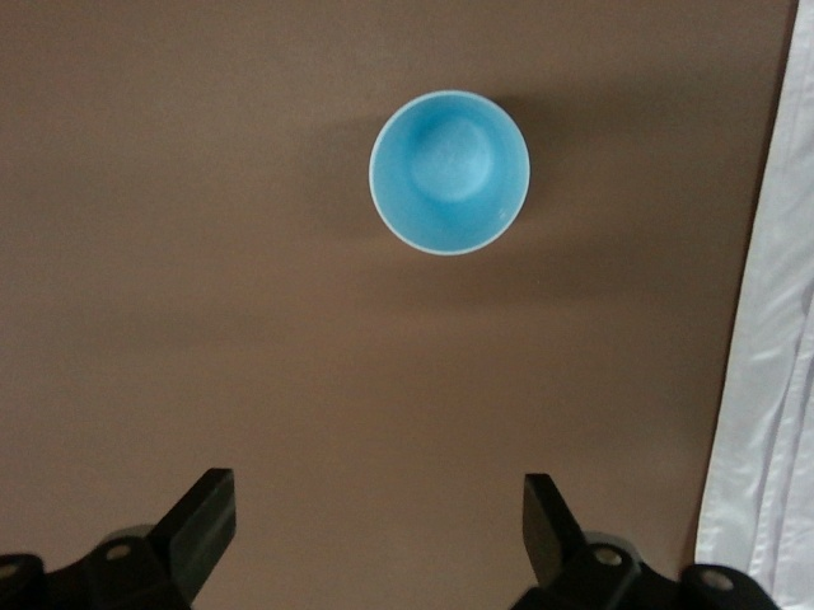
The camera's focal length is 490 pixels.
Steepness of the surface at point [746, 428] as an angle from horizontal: 1°
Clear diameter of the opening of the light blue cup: 7.3 centimetres
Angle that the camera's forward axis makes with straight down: 22°
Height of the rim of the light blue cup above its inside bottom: 7.9 centimetres
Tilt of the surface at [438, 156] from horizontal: 4°
